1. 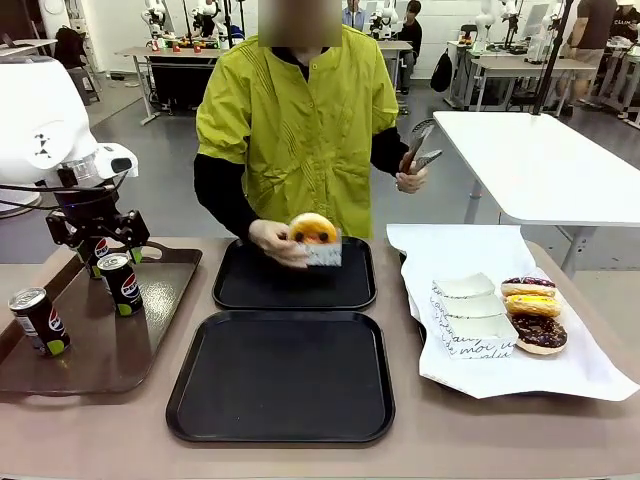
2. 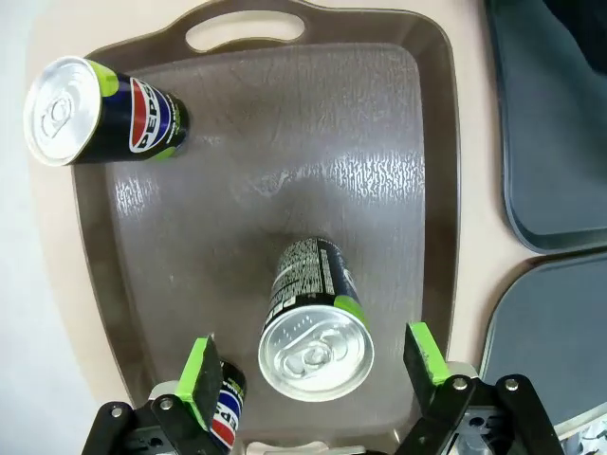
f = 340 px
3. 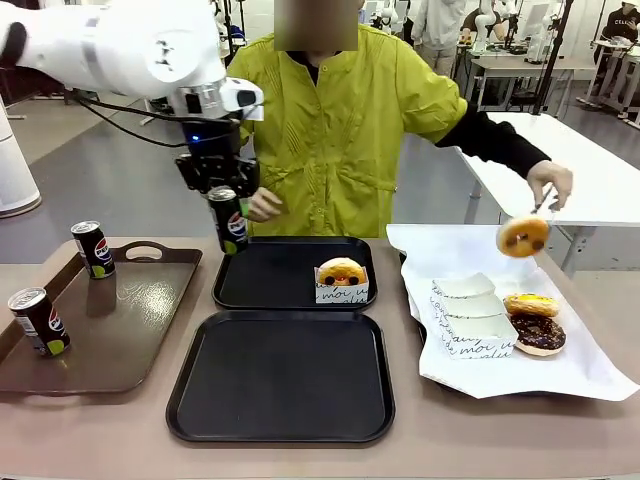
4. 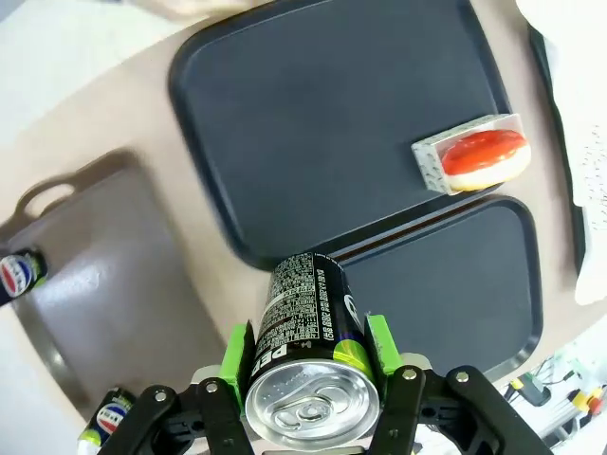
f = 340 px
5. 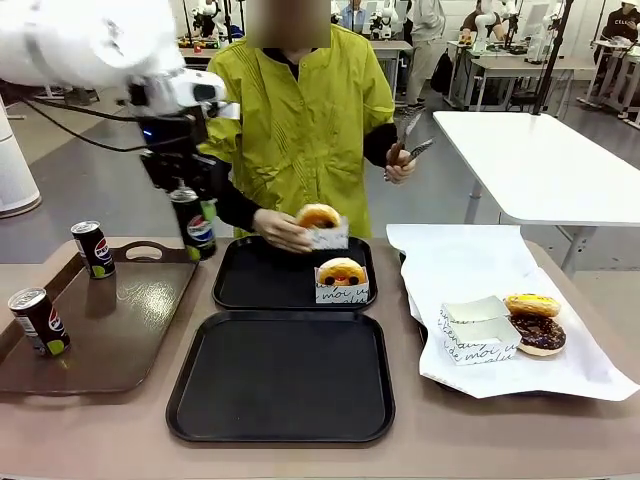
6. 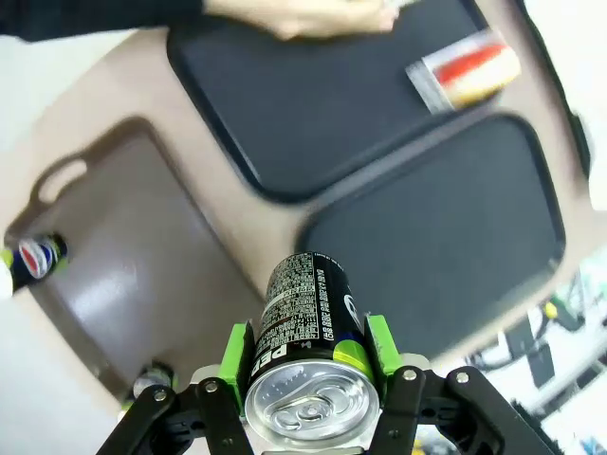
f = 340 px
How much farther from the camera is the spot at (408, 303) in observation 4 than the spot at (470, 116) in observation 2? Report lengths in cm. 15.4 cm
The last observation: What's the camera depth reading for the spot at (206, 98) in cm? 32.5 cm
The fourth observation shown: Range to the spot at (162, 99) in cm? 30.9 cm
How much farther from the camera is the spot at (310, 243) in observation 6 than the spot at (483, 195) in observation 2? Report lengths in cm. 13.1 cm
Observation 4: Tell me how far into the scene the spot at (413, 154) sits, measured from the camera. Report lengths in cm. 33.9 cm
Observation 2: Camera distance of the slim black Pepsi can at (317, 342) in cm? 14.2 cm
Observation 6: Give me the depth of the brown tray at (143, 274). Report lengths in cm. 37.4 cm
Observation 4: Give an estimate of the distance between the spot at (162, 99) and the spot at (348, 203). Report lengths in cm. 22.3 cm
